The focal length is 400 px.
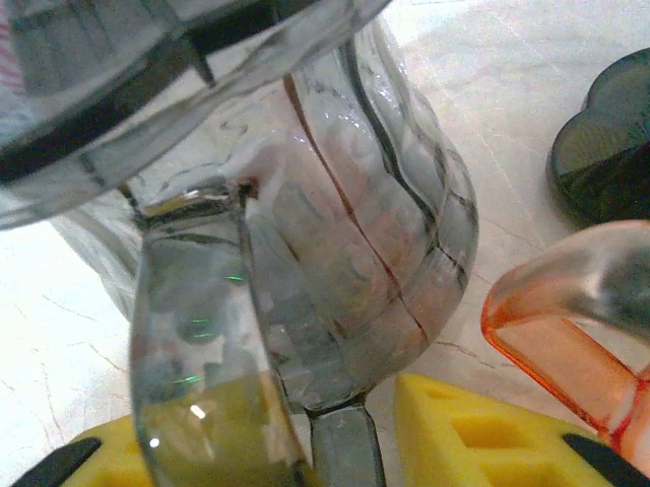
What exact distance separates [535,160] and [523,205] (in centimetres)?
1.9

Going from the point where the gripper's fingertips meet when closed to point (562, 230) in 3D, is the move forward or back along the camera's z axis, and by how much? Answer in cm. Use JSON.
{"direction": "forward", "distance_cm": 2.7}

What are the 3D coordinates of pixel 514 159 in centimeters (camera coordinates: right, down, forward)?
(6.7, -2.9, 13.6)

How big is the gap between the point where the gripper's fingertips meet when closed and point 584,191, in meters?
0.094

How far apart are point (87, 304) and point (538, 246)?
0.539 ft

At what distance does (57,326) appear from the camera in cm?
15.6

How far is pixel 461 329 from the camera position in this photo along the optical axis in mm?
114

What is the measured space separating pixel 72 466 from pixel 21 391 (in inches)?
4.66

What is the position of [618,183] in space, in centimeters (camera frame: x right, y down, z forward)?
(8.5, -1.8, 11.2)

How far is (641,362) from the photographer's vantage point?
9.9cm

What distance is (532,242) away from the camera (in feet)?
0.396

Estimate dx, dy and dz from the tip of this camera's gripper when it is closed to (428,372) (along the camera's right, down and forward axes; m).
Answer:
(0.029, 0.001, 0.018)

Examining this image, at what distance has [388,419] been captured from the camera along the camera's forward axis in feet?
0.356

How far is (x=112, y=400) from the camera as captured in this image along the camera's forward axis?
0.134 meters

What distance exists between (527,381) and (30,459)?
6.21 inches

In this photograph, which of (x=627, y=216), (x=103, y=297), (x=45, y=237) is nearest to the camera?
(x=627, y=216)

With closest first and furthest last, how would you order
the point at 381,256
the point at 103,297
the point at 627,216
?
1. the point at 381,256
2. the point at 627,216
3. the point at 103,297

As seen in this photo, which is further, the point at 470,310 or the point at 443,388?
the point at 470,310

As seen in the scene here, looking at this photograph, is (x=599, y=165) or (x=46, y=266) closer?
(x=599, y=165)

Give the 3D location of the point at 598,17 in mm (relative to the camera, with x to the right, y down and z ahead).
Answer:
(109, -89, 155)

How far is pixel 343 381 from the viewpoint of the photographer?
0.086m

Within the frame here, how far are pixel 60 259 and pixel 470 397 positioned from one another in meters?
0.175

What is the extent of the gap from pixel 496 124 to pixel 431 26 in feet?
0.218

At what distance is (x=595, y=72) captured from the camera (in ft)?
0.471

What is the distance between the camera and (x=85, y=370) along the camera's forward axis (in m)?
0.143

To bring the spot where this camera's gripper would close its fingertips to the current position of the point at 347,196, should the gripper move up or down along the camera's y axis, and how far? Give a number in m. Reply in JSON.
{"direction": "up", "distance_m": 0.043}

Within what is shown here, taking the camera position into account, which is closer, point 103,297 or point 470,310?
point 470,310
